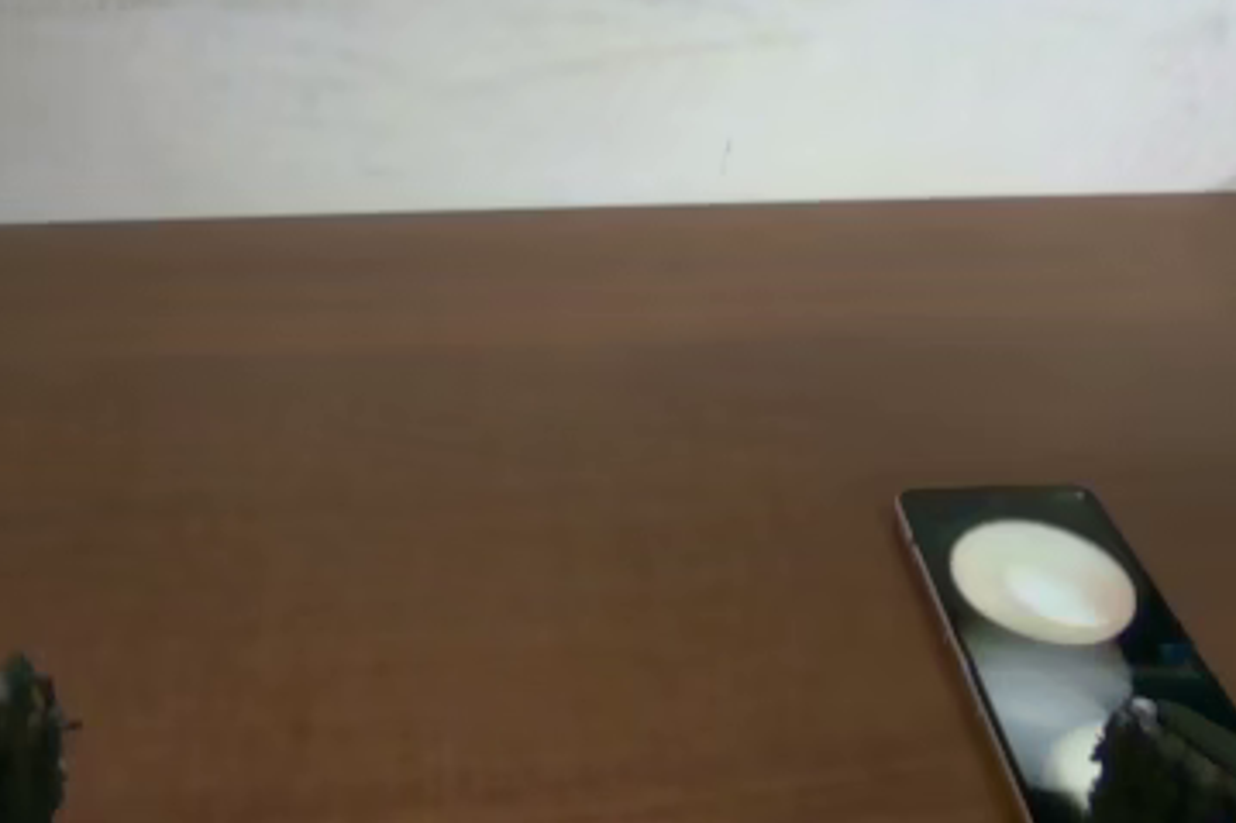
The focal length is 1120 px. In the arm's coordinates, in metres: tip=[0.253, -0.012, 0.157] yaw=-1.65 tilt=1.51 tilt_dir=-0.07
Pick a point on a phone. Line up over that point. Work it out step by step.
Phone: at (1062, 628)
Spot straight below the gripper: below the image
Error right in the image ≈ 0.137 m
Error up in the image ≈ 0.185 m
Image right, in the arm's axes = (cos(yaw), sin(yaw)) = (cos(-1.65), sin(-1.65)) = (-0.079, -0.997)
Image up, in the arm's axes = (-sin(yaw), cos(yaw)) = (0.997, -0.079)
Move = error right × image right + error up × image up = 0.137 × (-0.079, -0.997) + 0.185 × (0.997, -0.079) = (0.174, -0.151) m
Target = tip + move = (0.253, -0.012) + (0.174, -0.151) = (0.427, -0.163) m
Length of the move = √(0.174² + (-0.151)²) = 0.230 m
Lined up before the move (within 0.02 m)? 0.230 ≥ 0.02, so no
